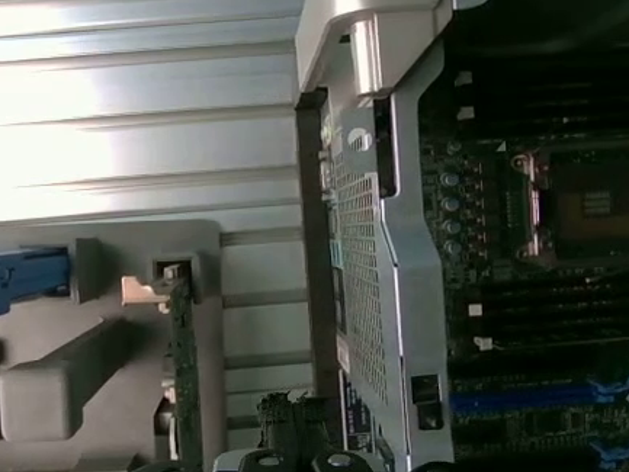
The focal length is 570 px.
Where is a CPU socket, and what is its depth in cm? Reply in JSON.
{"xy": [596, 204], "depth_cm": 34.8}
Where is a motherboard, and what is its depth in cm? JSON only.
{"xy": [575, 167], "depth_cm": 34.7}
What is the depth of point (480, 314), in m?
0.332
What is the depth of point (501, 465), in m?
0.355
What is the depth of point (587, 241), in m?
0.349
